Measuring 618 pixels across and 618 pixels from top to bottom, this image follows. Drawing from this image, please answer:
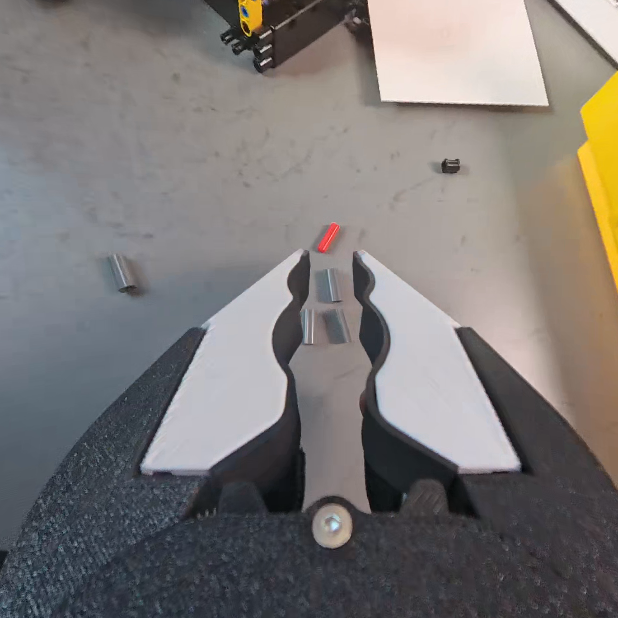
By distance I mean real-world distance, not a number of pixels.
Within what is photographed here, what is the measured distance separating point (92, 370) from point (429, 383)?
0.474ft

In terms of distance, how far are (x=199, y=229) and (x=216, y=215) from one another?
1.0 centimetres

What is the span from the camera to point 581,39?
217 mm

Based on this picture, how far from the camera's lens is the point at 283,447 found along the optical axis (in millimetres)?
73

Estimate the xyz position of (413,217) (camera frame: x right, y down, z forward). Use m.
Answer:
(0.056, -0.048, 0.186)

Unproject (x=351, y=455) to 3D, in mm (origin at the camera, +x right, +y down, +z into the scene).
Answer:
(20, 65, 164)

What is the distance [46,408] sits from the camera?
0.522 ft

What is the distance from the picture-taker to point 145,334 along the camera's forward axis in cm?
16.7

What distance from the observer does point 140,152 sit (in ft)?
0.596

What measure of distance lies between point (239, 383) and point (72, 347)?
0.118 meters

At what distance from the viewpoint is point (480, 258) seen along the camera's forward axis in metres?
0.185

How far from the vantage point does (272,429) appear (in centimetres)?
7.1

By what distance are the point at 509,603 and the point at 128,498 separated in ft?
0.185

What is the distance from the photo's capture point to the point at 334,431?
0.541ft

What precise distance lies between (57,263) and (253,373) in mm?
135

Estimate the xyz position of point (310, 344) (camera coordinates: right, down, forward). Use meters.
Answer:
(0.002, 0.016, 0.168)

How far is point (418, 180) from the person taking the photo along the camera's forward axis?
0.190 meters

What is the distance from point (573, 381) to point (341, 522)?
0.583 feet
